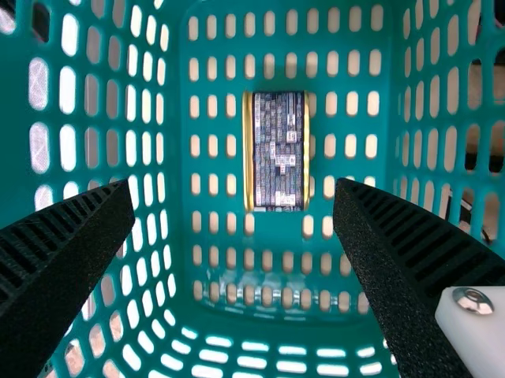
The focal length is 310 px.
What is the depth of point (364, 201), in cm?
10.9
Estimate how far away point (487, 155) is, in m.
0.156
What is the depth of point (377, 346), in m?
0.271
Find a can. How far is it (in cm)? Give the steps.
Location: (276, 130)
Edges: (276, 91), (276, 210)
Size in the image = 210 - 91 = 119 px
Real size ≈ 9.3 cm
Depth = focal length · real size / size in the image = 310 · 9.3 / 119 = 24.2 cm
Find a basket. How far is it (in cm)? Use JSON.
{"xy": [123, 88], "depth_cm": 22.9}
